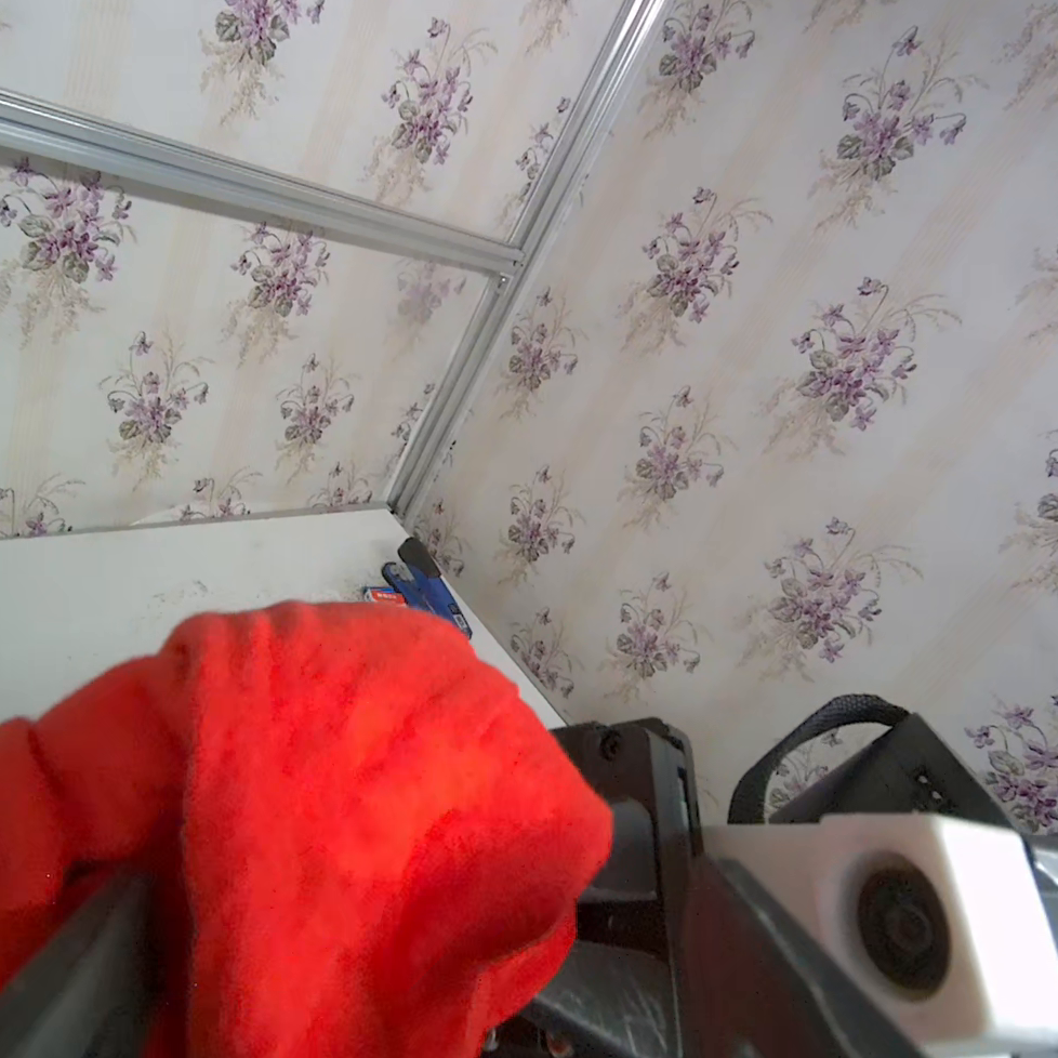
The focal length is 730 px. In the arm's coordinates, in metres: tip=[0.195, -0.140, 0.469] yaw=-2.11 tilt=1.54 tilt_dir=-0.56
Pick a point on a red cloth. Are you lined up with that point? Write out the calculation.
Red cloth: pixel (360, 815)
Where the gripper would land, going straight down: (414, 924)
Offset right in the picture ≈ -0.011 m
Offset up in the picture ≈ 0.006 m
Picture right, in the arm's axes = (cos(yaw), sin(yaw)) = (cos(-2.11), sin(-2.11)) = (-0.513, -0.858)
Picture up, in the arm's axes = (-sin(yaw), cos(yaw)) = (0.858, -0.513)
Move = offset right × picture right + offset up × picture up = -0.011 × (-0.513, -0.858) + 0.006 × (0.858, -0.513) = (0.011, 0.006) m
New position = tip + move = (0.195, -0.140) + (0.011, 0.006) = (0.206, -0.134) m
Distance to move = √(0.011² + 0.006²) = 0.013 m
Lined up (within 0.02 m)? 0.013 < 0.02, so yes
